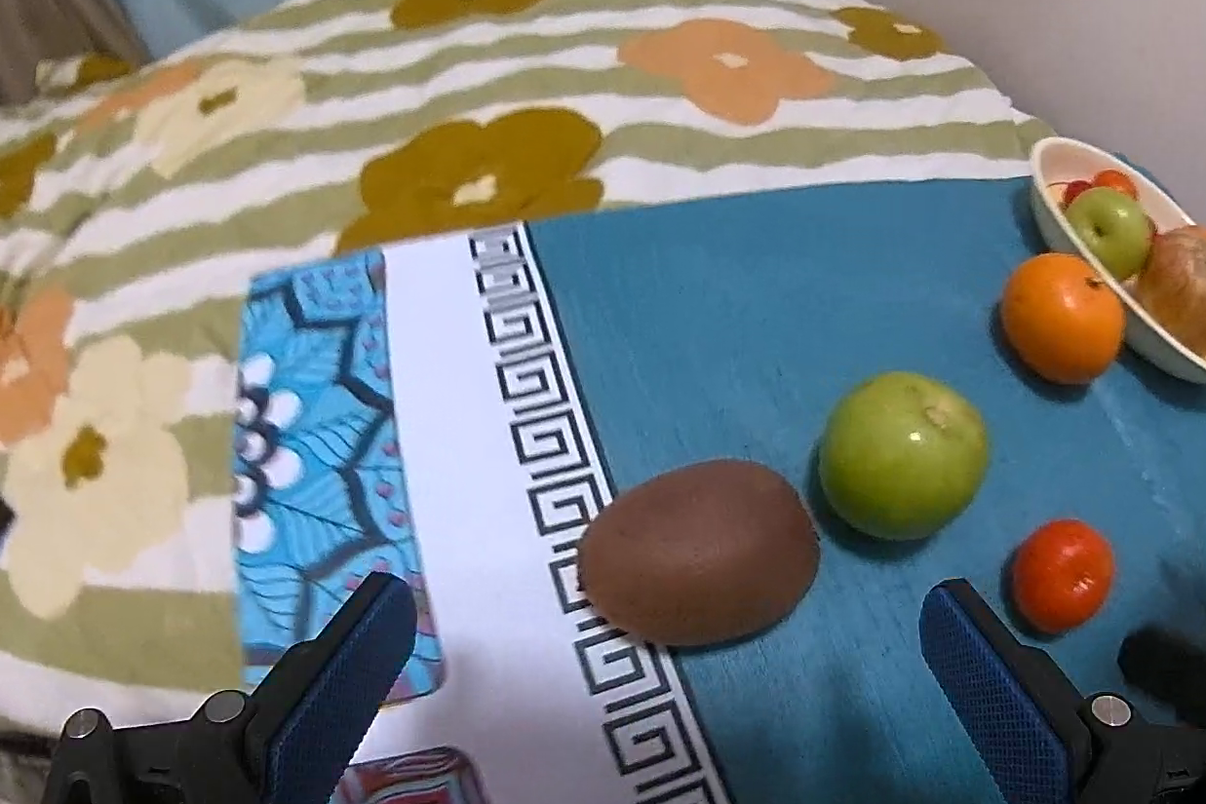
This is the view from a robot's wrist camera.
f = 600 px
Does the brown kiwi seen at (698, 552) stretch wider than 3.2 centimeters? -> Yep
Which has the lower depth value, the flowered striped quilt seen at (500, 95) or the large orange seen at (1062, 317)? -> large orange
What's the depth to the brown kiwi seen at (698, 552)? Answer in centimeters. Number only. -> 14.5
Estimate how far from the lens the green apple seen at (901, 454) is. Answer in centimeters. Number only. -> 15.4
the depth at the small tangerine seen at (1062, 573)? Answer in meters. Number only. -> 0.157
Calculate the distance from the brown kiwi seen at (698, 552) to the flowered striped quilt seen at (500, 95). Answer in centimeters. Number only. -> 63.3
